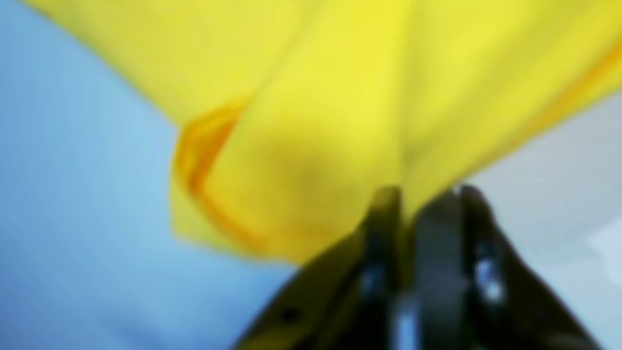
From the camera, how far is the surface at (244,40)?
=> 9.1 inches
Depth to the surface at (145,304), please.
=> 12.3 inches
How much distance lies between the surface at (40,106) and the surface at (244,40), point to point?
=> 5.9 inches
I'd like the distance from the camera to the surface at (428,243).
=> 3.8 inches
